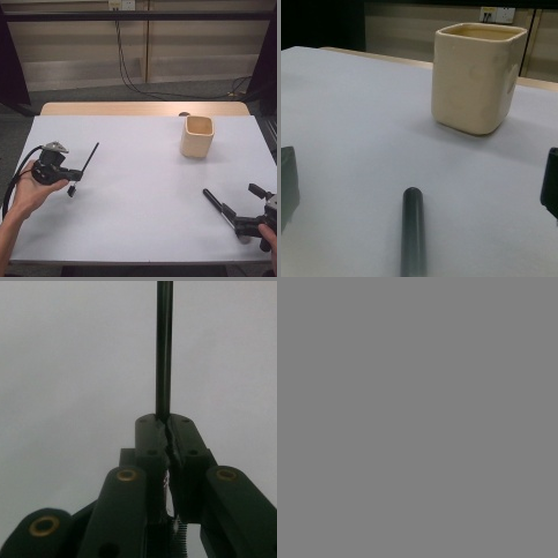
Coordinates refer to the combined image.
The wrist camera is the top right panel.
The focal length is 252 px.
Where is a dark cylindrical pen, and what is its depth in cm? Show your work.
Pixel: (414, 231)
Edge pixels: (402, 231), (424, 231)
Size in the image = 424 - 402 = 22 px
True size: about 1.5 cm
Depth = focal length * true size / size in the image = 252 * 1.5 / 22 = 17.2 cm
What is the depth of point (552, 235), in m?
0.18
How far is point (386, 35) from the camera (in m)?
1.70
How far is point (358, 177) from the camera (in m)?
0.24
